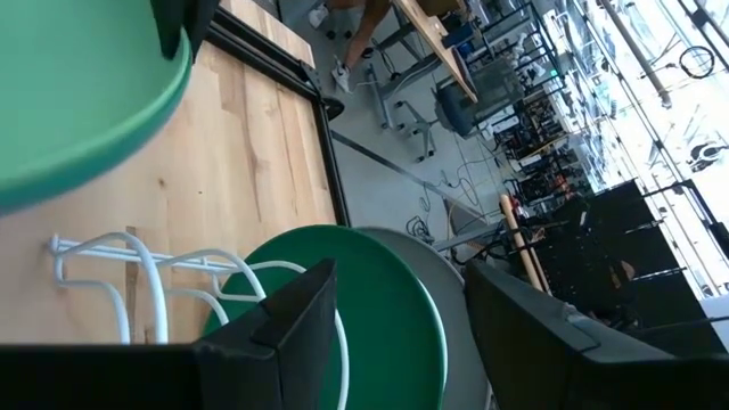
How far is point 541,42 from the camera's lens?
418.8cm

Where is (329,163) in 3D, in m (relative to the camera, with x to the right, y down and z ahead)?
(-0.071, -0.084, 0.716)

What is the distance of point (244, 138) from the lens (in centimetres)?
56.1

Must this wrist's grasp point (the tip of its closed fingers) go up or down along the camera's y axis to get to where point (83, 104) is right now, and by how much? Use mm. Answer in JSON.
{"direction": "up", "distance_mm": 79}

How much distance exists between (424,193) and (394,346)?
10.341 ft

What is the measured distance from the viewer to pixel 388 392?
30.6 cm

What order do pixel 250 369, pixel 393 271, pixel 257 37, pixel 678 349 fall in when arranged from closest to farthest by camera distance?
pixel 250 369, pixel 393 271, pixel 257 37, pixel 678 349

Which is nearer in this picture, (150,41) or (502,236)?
(150,41)

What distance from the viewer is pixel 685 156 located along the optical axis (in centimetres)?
313.5

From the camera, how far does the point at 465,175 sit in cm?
458.7

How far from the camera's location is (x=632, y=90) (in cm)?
364.0

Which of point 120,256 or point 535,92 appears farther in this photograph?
point 535,92

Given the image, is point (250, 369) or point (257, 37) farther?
point (257, 37)

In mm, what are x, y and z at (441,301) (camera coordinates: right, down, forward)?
(74, 93, 364)

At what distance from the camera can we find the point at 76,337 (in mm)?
301

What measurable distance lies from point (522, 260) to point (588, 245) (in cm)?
40.0

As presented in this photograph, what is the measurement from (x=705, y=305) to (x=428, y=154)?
2451mm

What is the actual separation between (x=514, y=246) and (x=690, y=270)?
131.8 cm

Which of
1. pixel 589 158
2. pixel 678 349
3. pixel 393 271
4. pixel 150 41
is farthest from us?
pixel 589 158

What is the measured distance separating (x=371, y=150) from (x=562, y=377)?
9.324 feet

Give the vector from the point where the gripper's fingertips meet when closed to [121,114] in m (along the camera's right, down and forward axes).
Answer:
(-0.157, -0.074, 0.108)

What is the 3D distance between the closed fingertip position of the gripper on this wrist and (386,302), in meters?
0.233

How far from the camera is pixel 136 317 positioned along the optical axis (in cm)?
34.3

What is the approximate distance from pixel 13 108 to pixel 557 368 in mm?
268

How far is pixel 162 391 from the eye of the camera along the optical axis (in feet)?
0.118

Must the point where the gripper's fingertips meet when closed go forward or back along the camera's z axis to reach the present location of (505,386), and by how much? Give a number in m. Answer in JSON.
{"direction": "back", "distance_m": 0.028}

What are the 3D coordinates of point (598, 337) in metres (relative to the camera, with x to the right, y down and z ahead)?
(0.039, 0.022, 0.062)
